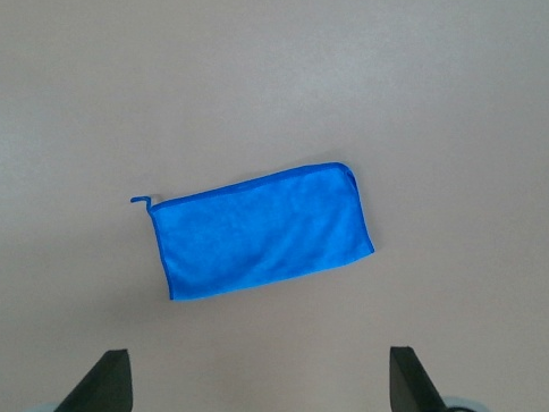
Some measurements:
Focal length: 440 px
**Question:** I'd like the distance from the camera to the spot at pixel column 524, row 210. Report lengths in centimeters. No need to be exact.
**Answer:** 62 centimeters

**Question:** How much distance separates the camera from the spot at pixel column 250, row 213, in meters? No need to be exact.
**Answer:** 0.63 meters

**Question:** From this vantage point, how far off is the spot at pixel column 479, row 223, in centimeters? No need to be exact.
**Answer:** 62 centimeters

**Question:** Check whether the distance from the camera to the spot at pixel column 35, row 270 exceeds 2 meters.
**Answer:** no

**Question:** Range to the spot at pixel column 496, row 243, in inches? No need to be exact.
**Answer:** 25 inches

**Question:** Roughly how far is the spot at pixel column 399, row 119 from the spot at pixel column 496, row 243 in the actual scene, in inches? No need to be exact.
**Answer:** 9 inches

